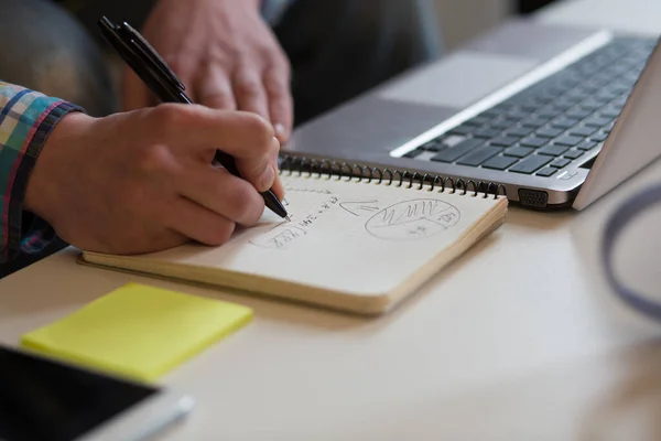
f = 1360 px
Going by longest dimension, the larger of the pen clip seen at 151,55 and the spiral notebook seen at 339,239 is the spiral notebook.
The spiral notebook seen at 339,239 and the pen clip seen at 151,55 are 5.5 inches apart.
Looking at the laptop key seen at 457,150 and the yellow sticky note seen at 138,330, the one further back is the laptop key.
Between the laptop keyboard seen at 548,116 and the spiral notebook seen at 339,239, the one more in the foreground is the spiral notebook.
